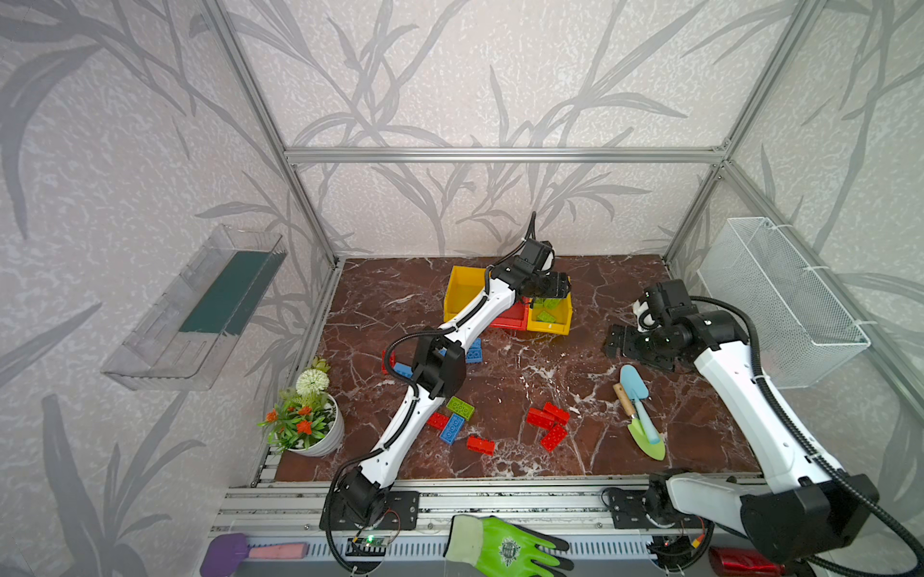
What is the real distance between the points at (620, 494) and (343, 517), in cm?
58.9
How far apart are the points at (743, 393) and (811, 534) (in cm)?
15.2
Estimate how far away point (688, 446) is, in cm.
84.0
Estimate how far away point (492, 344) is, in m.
1.018
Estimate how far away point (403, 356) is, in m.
0.991
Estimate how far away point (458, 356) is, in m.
0.623
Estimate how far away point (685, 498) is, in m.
0.605
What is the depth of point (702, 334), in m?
0.505
